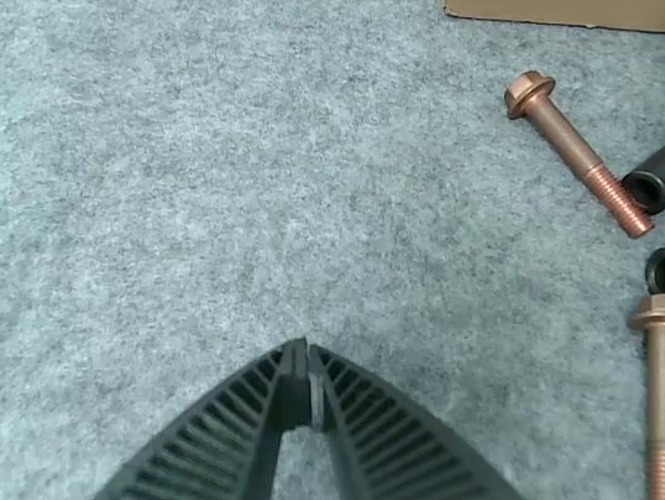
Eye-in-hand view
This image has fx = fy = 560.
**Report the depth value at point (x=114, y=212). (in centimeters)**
approx. 19.4 cm

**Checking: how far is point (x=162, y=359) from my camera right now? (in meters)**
approx. 0.171 m

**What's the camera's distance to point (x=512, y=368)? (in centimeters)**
approx. 17.6 cm

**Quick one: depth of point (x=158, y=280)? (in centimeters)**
approx. 18.3 cm

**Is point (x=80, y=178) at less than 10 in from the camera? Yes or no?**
yes

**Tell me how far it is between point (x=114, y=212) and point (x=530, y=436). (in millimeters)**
approx. 154 mm

